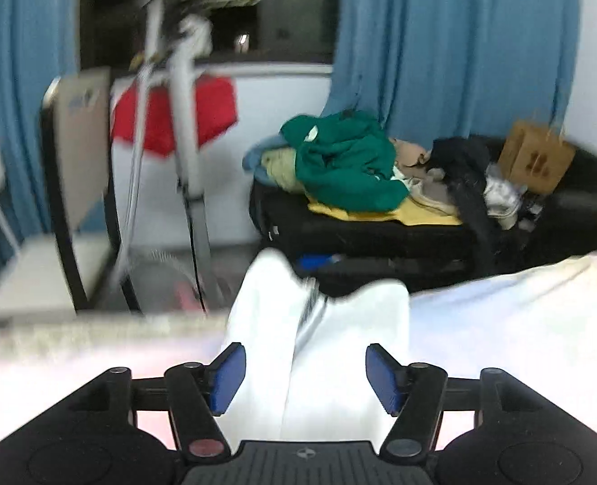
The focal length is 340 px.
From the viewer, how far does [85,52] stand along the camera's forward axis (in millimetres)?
1128

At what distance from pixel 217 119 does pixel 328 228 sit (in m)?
0.475

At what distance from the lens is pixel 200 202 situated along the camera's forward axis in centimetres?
83.4

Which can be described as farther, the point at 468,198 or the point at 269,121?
the point at 269,121

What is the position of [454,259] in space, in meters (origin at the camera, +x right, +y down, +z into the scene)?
(0.486, 0.045, 0.970)

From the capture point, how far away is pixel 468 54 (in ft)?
3.859

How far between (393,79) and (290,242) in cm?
82.4

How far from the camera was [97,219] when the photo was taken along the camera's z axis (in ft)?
4.371

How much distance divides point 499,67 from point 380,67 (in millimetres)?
601

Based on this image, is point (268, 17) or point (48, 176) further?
point (268, 17)

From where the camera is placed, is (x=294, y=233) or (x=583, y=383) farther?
(x=294, y=233)

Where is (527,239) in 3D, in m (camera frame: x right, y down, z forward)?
(0.750, -0.024, 0.919)

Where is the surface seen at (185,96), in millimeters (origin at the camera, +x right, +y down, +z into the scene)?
(-264, -347, 706)

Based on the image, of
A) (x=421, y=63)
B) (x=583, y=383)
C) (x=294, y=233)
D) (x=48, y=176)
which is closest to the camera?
(x=583, y=383)

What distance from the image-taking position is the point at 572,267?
43.8 centimetres

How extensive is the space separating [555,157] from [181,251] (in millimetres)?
1768

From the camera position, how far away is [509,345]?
31.9 centimetres

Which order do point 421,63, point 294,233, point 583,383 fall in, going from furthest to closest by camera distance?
point 421,63, point 294,233, point 583,383

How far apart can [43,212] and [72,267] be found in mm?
891

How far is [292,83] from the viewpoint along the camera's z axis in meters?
1.258

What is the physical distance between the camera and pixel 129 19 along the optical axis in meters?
1.357

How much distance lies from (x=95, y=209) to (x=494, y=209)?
62.53 inches

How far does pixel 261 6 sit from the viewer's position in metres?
1.167
